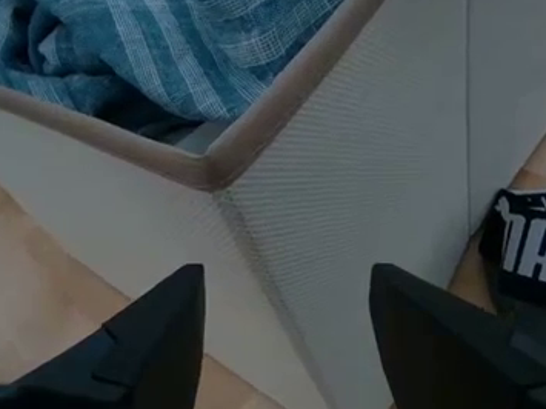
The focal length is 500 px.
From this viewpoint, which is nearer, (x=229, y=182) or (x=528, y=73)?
(x=229, y=182)

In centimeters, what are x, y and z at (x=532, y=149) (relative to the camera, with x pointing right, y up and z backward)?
(16.7, 3.5, -33.1)

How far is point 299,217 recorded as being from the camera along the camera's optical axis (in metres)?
0.129

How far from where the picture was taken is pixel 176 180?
0.358 feet

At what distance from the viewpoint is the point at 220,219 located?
0.112m

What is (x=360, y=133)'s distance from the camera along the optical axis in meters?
0.139

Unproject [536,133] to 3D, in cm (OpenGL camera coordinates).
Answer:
(16.2, 4.4, -31.9)

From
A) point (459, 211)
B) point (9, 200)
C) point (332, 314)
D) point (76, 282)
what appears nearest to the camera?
point (332, 314)

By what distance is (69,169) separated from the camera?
165 millimetres

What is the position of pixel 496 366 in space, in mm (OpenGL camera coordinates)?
(28, -20, -64)

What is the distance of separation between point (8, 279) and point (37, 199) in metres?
0.176

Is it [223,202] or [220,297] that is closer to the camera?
[223,202]

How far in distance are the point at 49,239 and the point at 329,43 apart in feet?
1.247

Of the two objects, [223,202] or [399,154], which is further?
[399,154]

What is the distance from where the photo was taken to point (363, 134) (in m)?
0.141

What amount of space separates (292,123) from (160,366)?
0.063 meters

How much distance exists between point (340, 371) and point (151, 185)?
0.107 metres

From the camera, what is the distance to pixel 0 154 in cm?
23.4

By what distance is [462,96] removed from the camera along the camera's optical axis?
19.4 centimetres

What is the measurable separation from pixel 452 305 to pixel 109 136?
8.3 centimetres

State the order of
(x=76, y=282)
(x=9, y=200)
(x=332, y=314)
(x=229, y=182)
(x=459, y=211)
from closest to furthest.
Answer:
(x=229, y=182) < (x=332, y=314) < (x=459, y=211) < (x=76, y=282) < (x=9, y=200)

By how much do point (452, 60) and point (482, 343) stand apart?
128mm

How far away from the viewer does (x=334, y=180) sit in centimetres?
13.7
